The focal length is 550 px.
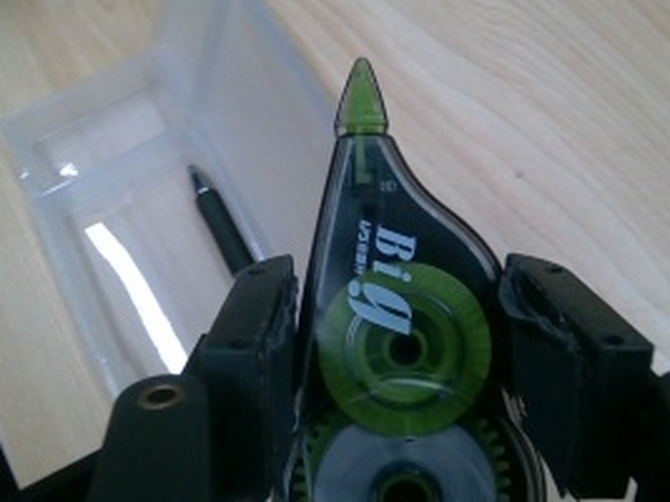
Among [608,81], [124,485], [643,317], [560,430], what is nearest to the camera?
[124,485]

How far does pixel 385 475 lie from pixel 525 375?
0.027m

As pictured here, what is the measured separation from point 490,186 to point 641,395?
16.9 cm

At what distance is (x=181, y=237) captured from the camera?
231mm

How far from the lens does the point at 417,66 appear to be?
0.249 m

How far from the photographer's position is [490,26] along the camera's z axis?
25.3 centimetres

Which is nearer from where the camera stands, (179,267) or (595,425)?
(595,425)

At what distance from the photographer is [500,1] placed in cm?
25.7

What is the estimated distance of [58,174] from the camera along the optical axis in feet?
0.802

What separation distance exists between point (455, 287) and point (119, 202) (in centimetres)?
18.9

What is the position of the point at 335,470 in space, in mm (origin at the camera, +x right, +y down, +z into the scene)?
(0, 35, 86)

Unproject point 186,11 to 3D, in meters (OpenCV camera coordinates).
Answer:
(-0.072, -0.116, 0.268)

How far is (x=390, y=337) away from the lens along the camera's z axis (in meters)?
0.089

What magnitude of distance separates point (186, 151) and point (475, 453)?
0.642ft

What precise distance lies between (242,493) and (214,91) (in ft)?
0.695

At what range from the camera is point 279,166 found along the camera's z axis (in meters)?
0.238

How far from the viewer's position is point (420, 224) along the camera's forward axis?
9.1 centimetres

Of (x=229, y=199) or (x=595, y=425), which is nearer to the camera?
(x=595, y=425)

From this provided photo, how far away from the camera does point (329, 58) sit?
0.253 m

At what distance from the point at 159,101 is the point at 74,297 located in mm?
95

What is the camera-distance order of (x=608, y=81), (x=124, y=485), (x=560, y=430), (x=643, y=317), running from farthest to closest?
(x=608, y=81) > (x=643, y=317) > (x=560, y=430) > (x=124, y=485)

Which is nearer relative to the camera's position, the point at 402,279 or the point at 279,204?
the point at 402,279

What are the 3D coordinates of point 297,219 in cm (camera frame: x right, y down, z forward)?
(-1.6, -1.3, 23.0)
